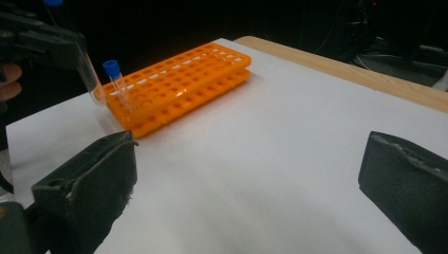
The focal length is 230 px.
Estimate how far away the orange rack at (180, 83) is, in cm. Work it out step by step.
True size ~ 23.9 cm
Edge pixels: (113, 115), (247, 56)
Size in pixels = sqrt((247 - 113)**2 + (115 - 56)**2) = 146 px
Depth = focal length * true size / size in pixels = 230 * 23.9 / 146 = 37.7 cm
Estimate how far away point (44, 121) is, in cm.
40.8
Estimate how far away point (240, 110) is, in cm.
36.9
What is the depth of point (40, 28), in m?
0.198
